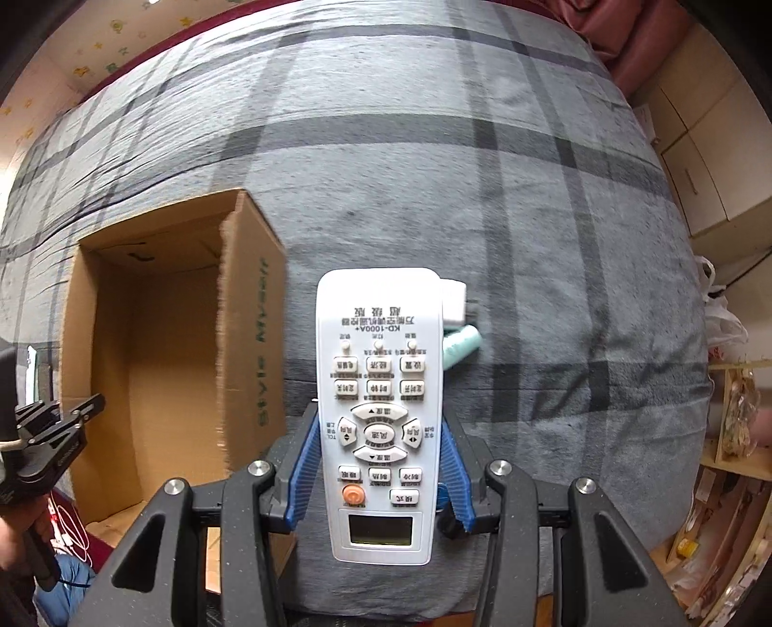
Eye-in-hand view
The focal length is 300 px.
How wide does the hand have to open to take the white remote control?
A) 8.7 cm B) 4.5 cm
Answer: B) 4.5 cm
Now determine: the white remote control or the cardboard box @ column 175, row 306, which is farther from the camera?
A) the cardboard box B) the white remote control
Answer: A) the cardboard box
